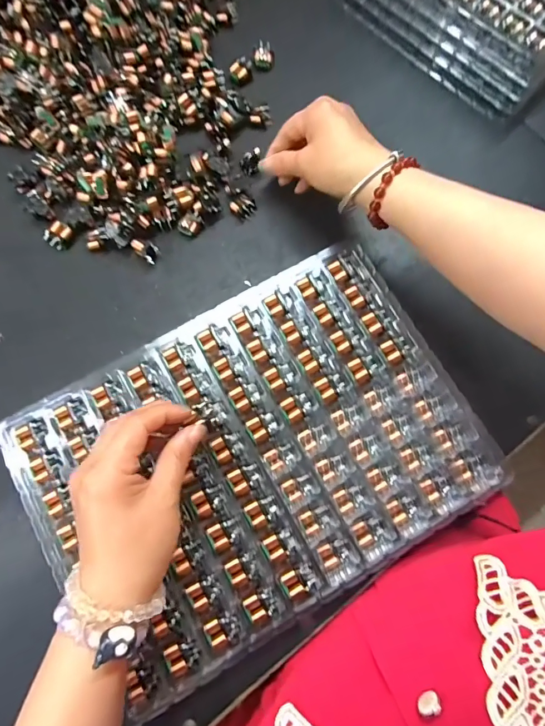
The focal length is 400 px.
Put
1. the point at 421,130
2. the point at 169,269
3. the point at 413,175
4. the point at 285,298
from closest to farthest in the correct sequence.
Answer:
the point at 413,175, the point at 285,298, the point at 169,269, the point at 421,130

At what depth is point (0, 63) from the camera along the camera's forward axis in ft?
1.231

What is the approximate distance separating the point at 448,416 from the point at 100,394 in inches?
11.20

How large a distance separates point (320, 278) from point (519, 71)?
0.291 metres

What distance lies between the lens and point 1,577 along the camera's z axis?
12.50 inches

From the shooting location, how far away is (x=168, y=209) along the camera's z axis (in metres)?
0.375

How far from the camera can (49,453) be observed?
30.9 centimetres

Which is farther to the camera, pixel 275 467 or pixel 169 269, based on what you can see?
pixel 169 269

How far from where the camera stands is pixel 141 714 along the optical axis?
0.270m

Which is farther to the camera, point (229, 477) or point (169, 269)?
point (169, 269)

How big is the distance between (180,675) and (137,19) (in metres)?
0.591

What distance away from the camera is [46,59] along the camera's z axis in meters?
0.375

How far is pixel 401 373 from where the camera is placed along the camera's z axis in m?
0.341

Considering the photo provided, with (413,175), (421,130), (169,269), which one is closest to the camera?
(413,175)

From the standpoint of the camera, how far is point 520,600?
194 mm

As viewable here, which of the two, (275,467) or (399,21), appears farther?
(399,21)

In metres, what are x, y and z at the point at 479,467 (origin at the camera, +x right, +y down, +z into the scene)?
(0.167, 0.084, 0.322)

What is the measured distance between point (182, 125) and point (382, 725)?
47.6cm

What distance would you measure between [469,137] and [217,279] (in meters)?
0.310

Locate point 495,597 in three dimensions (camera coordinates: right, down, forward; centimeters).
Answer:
(11.3, 11.8, 20.1)

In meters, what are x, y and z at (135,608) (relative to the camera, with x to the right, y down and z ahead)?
(-0.075, 0.135, 0.218)

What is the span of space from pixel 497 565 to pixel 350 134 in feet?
1.003

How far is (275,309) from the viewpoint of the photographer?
341mm
